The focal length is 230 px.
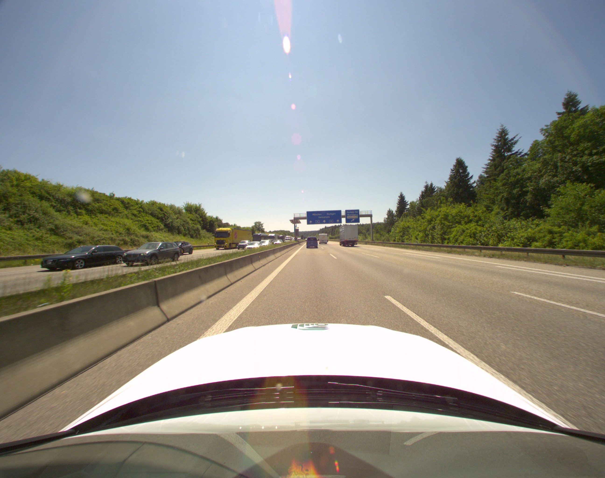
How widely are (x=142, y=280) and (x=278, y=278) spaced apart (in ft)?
16.0

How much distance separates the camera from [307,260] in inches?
602

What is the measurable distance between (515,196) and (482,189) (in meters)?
23.0

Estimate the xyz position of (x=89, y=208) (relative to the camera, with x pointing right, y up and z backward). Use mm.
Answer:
(-30123, 3954, -31457)

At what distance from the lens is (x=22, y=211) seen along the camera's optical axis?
22530 mm

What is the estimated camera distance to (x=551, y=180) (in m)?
35.6

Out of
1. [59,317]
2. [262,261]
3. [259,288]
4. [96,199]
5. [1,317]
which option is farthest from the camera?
[96,199]

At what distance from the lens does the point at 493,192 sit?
180 feet

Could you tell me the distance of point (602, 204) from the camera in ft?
52.3

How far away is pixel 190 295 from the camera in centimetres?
529

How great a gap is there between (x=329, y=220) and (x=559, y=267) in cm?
5062

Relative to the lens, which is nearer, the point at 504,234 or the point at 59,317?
the point at 59,317

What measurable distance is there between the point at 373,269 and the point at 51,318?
396 inches

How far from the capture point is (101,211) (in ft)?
111

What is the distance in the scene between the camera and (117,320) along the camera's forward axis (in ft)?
11.0

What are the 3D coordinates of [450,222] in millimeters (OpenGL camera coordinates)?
(18088, 1943, -28542)

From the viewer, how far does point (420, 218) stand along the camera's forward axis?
1509 inches

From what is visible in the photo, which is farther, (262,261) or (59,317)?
(262,261)

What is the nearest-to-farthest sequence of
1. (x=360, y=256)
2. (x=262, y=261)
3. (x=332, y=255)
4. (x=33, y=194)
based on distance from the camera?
(x=262, y=261) → (x=360, y=256) → (x=332, y=255) → (x=33, y=194)

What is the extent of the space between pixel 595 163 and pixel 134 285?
60.2 metres

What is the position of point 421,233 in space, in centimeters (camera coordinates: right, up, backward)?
(1776, 63, -3496)

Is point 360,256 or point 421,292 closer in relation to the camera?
point 421,292

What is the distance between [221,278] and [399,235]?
43.5m
